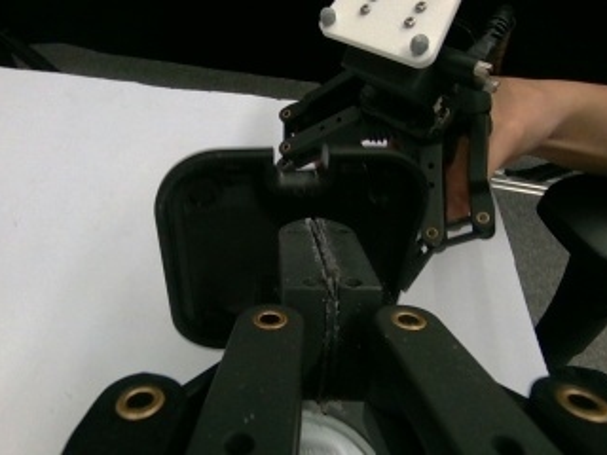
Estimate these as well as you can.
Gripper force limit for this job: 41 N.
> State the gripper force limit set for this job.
41 N
> is the point at pixel (207, 256) nearer to camera compared to point (361, 129)
Yes
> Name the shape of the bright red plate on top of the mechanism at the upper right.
The plate is white, not red; it's roughly rectangular with rounded corners.
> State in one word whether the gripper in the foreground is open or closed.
Closed
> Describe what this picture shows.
A black gripper in the foreground reaches toward a black, rounded-corner object over a white surface, while a second black gripper mechanism with a white plate on it and a person's arm appear at the upper right.
> checking depth order, point (367, 196) or point (169, 162) nearer the camera?
point (367, 196)
